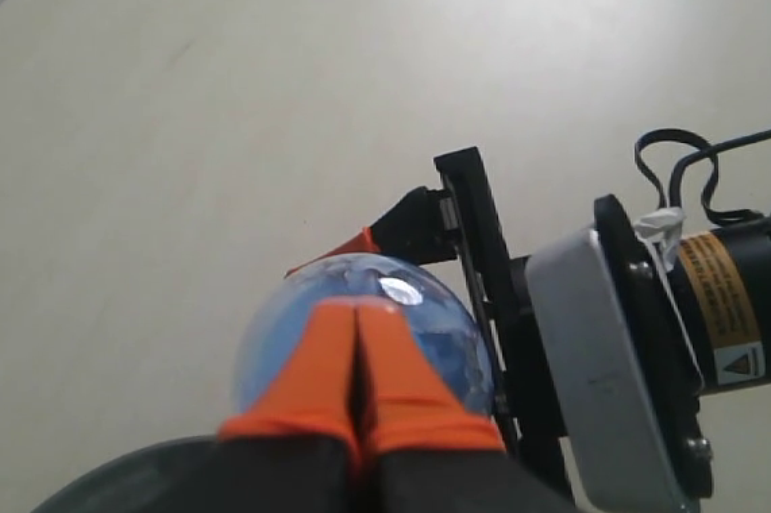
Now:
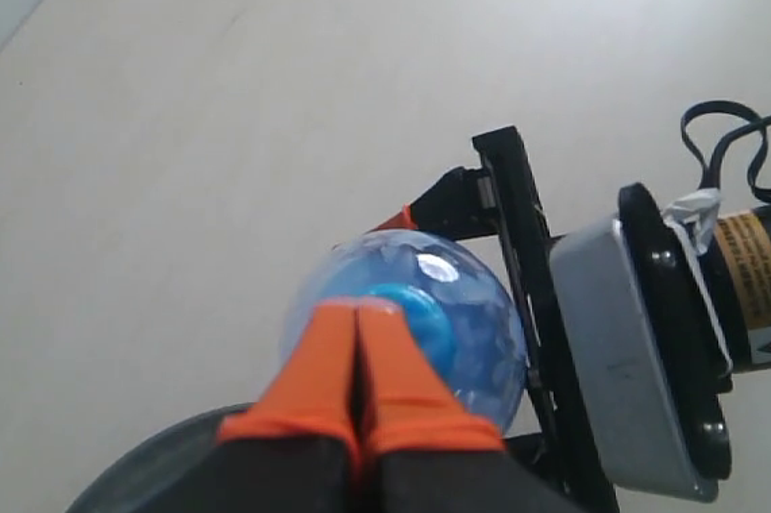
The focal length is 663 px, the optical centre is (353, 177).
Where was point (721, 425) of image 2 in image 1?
[704, 441]
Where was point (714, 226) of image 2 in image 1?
[677, 245]
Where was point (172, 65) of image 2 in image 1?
[120, 88]
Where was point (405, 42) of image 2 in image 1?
[361, 73]
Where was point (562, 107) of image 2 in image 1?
[513, 140]
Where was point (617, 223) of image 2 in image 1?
[594, 233]
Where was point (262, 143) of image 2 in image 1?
[214, 169]
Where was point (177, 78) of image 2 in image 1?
[125, 101]
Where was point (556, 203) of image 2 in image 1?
[510, 234]
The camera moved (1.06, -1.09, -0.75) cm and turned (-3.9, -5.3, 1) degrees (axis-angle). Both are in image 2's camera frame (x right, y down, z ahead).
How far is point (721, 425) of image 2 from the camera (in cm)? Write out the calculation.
In image 1: (704, 441)
Lens distortion: small
With the camera's turn undone = (704, 441) rotated by (3.9, 5.3, -1) degrees = (781, 396)
Disparity in x = 781 − 721 = 60 px
Pixels from centre = 781 − 353 = 428 px
Depth = (focal length × move right − pixels from centre × move ahead) ÷ disparity = (663 × 1.06 − 428 × (-0.75)) ÷ 60 = (702.78 − (-321)) ÷ 60 = 1023.78 ÷ 60 = 17.1 cm
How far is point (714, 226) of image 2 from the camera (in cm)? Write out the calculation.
In image 1: (677, 245)
Lens distortion: small
With the camera's turn undone = (677, 245) rotated by (3.9, 5.3, -1) degrees = (756, 195)
Disparity in x = 756 − 714 = 42 px
Pixels from centre = 756 − 353 = 403 px
Depth = (focal length × move right − pixels from centre × move ahead) ÷ disparity = (663 × 1.06 − 403 × (-0.75)) ÷ 42 = (702.78 − (-302.25)) ÷ 42 = 1005.03 ÷ 42 = 23.9 cm
